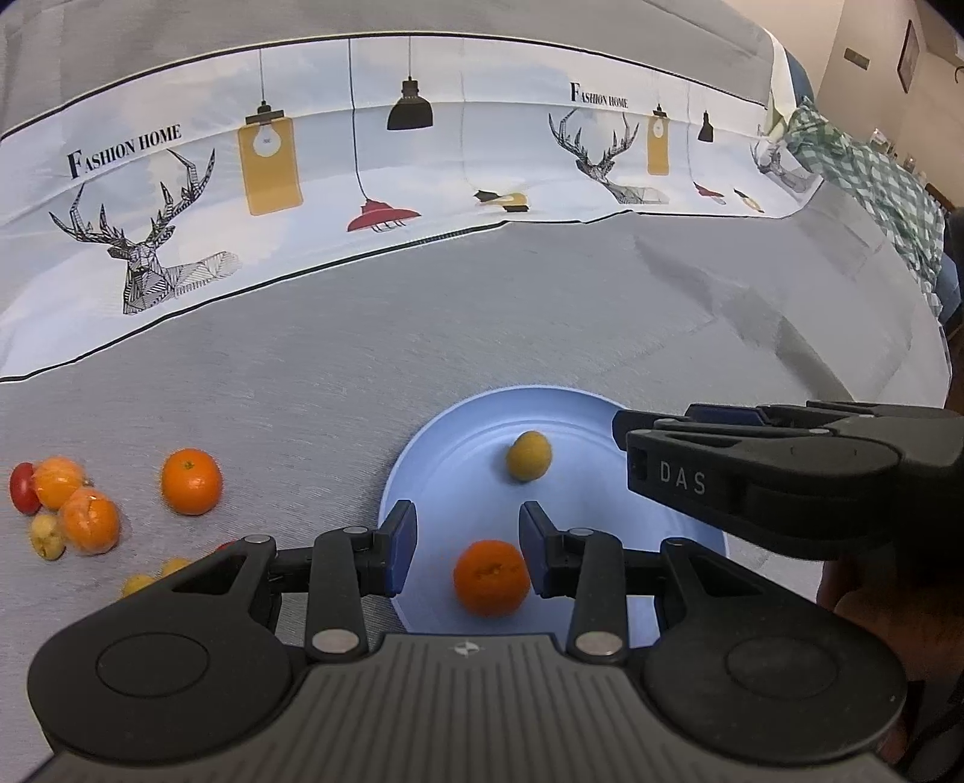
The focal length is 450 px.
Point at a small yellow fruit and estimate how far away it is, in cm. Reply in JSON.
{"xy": [530, 455], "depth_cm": 25.7}
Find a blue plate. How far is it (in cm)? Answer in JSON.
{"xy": [450, 471], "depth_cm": 26.2}
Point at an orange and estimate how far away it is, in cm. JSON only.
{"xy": [490, 577], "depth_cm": 20.0}
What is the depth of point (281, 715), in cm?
4.4
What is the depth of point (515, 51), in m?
0.44
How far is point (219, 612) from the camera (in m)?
0.06
